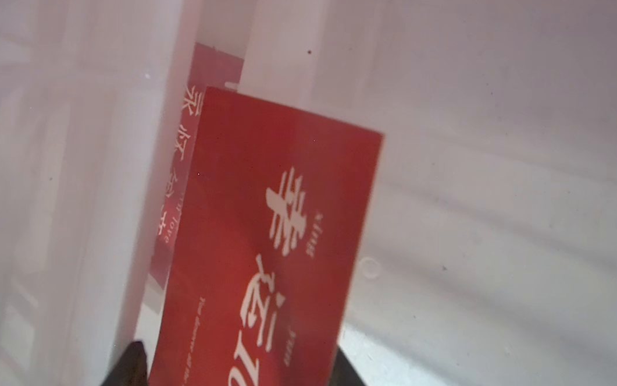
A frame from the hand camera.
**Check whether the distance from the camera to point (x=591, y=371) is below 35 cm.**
Yes

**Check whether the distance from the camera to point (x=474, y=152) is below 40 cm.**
Yes

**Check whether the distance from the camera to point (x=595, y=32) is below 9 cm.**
No

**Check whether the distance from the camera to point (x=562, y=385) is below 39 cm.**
Yes

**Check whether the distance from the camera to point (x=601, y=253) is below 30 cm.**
Yes

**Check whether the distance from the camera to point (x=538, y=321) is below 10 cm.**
No

